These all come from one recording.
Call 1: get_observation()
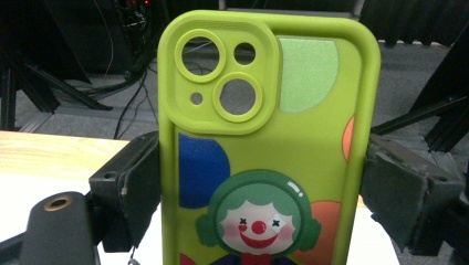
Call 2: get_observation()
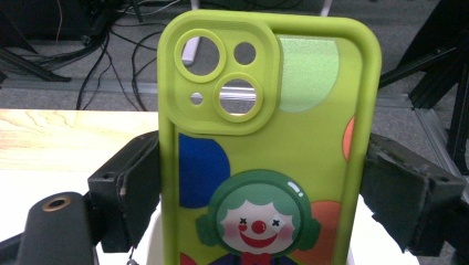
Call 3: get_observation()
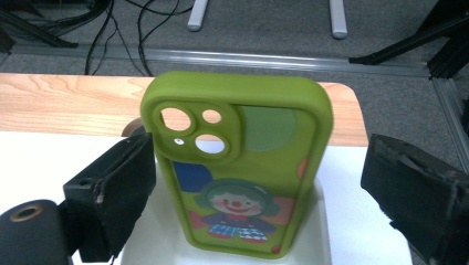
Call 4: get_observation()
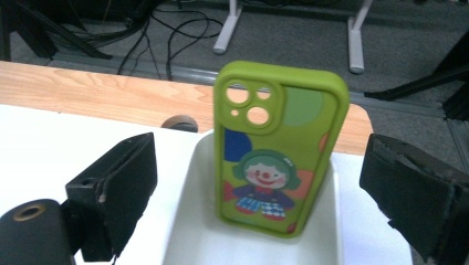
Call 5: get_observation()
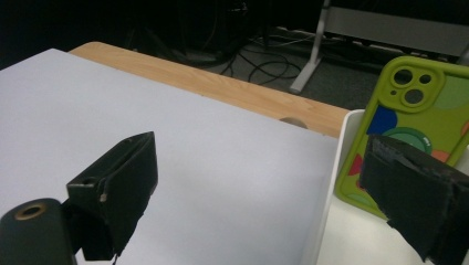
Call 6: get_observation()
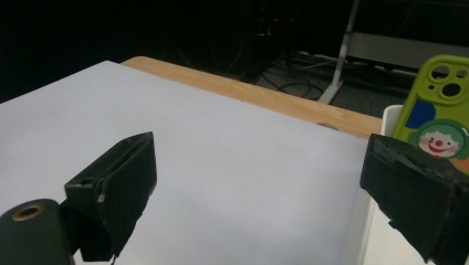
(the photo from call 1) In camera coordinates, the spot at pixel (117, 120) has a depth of one hundred thirty-four centimetres.
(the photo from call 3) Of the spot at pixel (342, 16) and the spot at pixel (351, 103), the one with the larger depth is the spot at pixel (342, 16).
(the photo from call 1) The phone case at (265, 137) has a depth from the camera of eight centimetres.
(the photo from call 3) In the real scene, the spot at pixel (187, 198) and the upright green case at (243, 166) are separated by five centimetres, point to point.
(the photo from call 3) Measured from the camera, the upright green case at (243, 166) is eleven centimetres away.
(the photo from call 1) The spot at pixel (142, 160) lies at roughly seven centimetres from the camera.
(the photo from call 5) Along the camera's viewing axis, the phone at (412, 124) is twenty centimetres out.
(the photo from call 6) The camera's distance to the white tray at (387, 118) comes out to twenty-five centimetres.
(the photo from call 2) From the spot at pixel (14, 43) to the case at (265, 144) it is one hundred sixty centimetres.
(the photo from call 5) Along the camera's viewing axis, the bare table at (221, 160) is thirty centimetres out.
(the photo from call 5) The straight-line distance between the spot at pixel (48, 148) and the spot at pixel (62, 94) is thirteen centimetres.
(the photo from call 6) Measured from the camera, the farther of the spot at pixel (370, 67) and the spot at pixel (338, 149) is the spot at pixel (370, 67).
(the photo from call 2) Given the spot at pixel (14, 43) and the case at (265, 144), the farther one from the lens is the spot at pixel (14, 43).
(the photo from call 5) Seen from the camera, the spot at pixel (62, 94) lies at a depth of forty-one centimetres.
